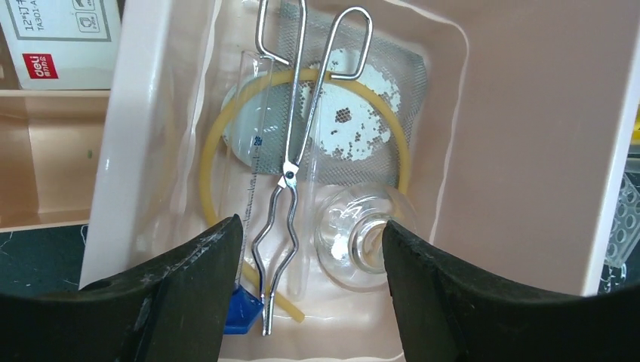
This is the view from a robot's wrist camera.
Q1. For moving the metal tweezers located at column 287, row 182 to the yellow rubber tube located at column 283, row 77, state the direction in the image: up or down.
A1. up

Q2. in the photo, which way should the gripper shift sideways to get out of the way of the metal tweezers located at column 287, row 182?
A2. right

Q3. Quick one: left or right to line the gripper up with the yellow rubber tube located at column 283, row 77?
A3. left

